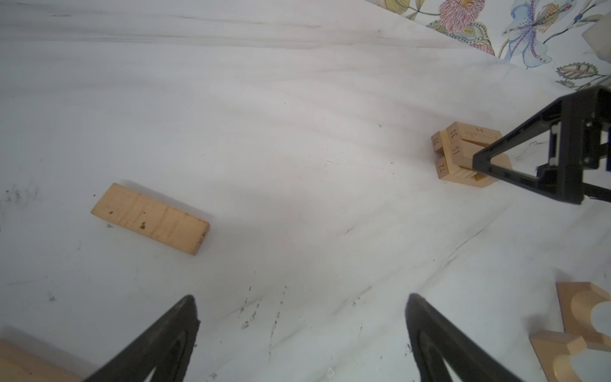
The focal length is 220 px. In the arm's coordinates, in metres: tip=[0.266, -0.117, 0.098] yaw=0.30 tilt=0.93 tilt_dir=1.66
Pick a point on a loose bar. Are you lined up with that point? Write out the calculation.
Loose bar: at (150, 218)
Going straight down, the gripper lands at: (269, 302)
Error right in the picture ~ -0.094 m
Error up in the picture ~ 0.054 m
Picture right, in the arm's axes = (cos(yaw), sin(yaw)) = (cos(0.30), sin(0.30)) = (0.955, 0.296)
Picture up, in the arm's axes = (-sin(yaw), cos(yaw)) = (-0.296, 0.955)
Move = error right * picture right + error up * picture up = -0.094 * (0.955, 0.296) + 0.054 * (-0.296, 0.955) = (-0.106, 0.024) m
Target = tip + move = (0.266, -0.117) + (-0.106, 0.024) = (0.160, -0.093) m
Distance to move = sqrt((-0.106)**2 + 0.024**2) = 0.109 m
Lined up (within 0.02 m)? 0.109 >= 0.02, so no
